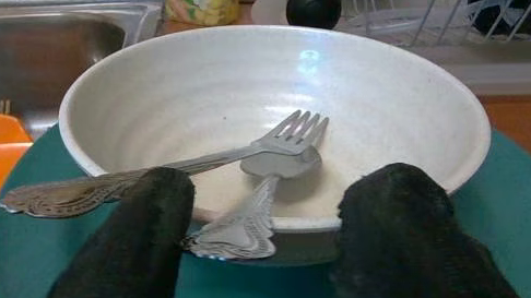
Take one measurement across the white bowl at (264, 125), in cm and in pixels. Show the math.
Real span ≈ 15.8 cm
Edges: (62, 100), (486, 153)
Span in the image = √((486 - 62)² + (153 - 100)²) = 427 px
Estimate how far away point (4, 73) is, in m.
0.55
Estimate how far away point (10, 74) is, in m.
0.55
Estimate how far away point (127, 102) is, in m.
0.21
